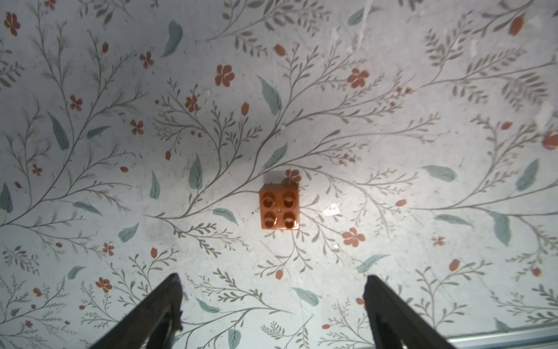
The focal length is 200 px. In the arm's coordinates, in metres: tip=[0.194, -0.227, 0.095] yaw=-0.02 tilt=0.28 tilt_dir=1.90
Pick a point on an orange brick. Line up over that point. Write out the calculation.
Orange brick: pixel (280, 207)
Spot straight below the gripper: (286, 226)
Offset right in the picture: about -0.005 m
Offset up in the picture: about 0.015 m
Picture right, in the arm's axes = (cos(yaw), sin(yaw)) = (cos(-0.02), sin(-0.02)) = (1.000, -0.020)
Picture up, in the arm's axes = (-sin(yaw), cos(yaw)) = (0.020, 1.000)
Move = offset right * picture right + offset up * picture up = -0.005 * (1.000, -0.020) + 0.015 * (0.020, 1.000) = (-0.005, 0.015) m
Goal = tip + move = (0.194, -0.227) + (-0.005, 0.015) = (0.189, -0.212) m
Distance to move = sqrt((-0.005)^2 + 0.015^2) = 0.016 m
Already lined up (within 0.02 m)? 0.016 < 0.02, so yes
